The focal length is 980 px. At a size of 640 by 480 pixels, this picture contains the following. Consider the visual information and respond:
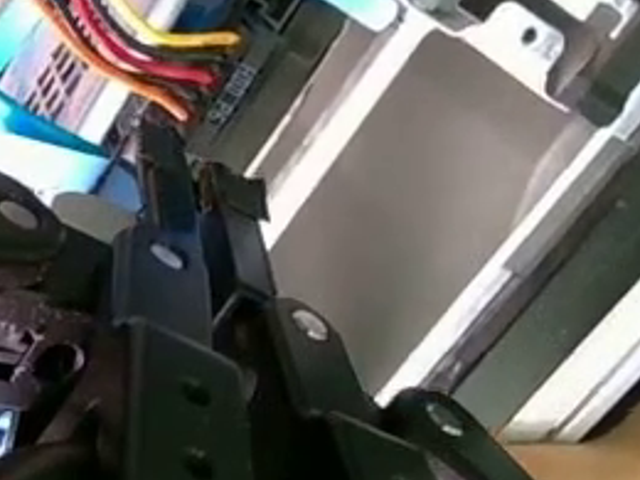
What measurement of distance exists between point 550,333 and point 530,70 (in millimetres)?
53

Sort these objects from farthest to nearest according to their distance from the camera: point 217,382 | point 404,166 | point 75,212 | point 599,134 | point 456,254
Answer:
point 404,166, point 456,254, point 599,134, point 75,212, point 217,382

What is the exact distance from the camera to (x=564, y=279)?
0.658ft

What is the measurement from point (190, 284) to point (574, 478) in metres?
0.407

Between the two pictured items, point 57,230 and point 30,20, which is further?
point 30,20

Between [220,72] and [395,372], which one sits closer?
[220,72]

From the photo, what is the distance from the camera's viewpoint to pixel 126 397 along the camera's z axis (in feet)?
0.280

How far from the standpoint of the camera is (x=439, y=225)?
0.240 metres

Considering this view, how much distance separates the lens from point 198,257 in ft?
0.411

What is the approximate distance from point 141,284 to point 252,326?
2.2cm

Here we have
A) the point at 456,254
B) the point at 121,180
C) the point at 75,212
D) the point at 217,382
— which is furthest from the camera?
the point at 456,254

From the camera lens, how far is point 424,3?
0.180 metres

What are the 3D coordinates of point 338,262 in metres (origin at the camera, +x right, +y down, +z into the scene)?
(0.004, 0.006, 0.274)

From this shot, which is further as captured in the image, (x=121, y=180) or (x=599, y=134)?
(x=599, y=134)

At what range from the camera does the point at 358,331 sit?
25.2 centimetres

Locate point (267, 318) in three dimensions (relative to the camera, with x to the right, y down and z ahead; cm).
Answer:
(-0.7, 1.0, 12.5)

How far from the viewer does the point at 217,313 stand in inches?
5.20

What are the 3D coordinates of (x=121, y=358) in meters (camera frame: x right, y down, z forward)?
(-0.019, 0.011, 0.092)

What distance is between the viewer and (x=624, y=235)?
7.87 inches

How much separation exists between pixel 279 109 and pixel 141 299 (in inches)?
3.26

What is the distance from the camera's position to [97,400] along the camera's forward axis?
3.67 inches

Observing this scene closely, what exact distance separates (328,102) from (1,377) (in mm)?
99

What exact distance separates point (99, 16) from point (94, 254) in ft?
0.168
